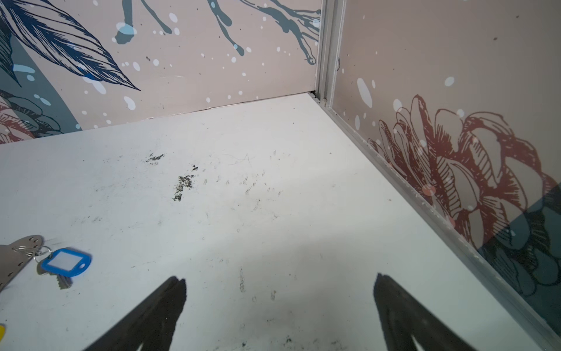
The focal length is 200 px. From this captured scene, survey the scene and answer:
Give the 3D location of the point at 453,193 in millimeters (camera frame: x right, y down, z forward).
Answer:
(232, 26, 262)

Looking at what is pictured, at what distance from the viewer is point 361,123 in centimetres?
42.1

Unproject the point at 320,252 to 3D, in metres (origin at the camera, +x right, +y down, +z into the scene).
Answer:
(0.044, 0.081, 0.212)

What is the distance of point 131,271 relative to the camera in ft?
0.669

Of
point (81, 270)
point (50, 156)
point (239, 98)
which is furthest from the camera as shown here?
point (239, 98)

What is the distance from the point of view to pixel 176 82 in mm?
438

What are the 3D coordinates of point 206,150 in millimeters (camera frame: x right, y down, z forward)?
(-128, -36, 343)

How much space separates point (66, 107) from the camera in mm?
407

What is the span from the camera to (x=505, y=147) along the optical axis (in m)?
0.199

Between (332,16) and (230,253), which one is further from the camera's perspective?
(332,16)

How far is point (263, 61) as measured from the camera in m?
0.460

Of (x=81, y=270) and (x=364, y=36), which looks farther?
(x=364, y=36)

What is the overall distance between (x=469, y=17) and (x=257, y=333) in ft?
1.156

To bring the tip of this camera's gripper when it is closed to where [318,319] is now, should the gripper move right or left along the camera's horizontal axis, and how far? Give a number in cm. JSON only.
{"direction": "right", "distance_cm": 3.5}

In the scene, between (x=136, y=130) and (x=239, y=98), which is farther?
(x=239, y=98)

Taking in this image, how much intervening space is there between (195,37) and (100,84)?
8.46 inches

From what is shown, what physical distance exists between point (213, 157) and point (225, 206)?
0.344 feet

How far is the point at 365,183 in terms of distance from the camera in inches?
10.95

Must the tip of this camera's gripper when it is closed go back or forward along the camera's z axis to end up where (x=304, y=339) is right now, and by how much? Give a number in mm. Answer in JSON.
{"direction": "forward", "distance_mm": 68}

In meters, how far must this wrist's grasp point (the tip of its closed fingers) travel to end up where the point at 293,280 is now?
0.112

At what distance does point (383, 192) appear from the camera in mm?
267

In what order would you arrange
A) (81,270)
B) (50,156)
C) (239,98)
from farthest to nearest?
(239,98) → (50,156) → (81,270)

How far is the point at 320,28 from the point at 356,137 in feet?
0.791

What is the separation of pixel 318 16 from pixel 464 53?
0.316m

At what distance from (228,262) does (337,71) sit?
0.454 metres

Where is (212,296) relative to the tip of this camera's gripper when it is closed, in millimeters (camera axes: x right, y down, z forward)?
(-62, 59, 92)

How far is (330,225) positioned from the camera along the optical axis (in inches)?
9.22
